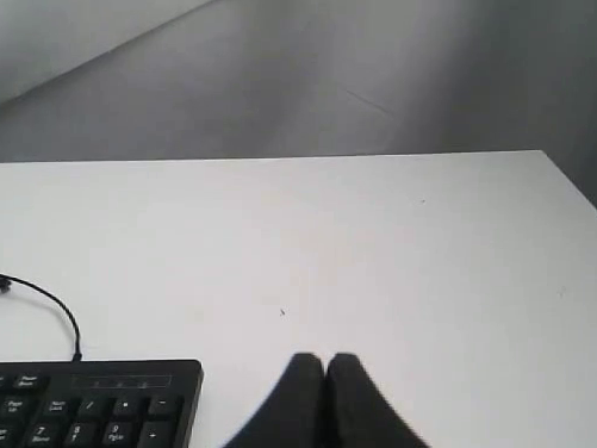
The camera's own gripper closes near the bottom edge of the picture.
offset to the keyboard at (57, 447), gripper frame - Left 133 mm, down 122 mm, forward 153 mm.
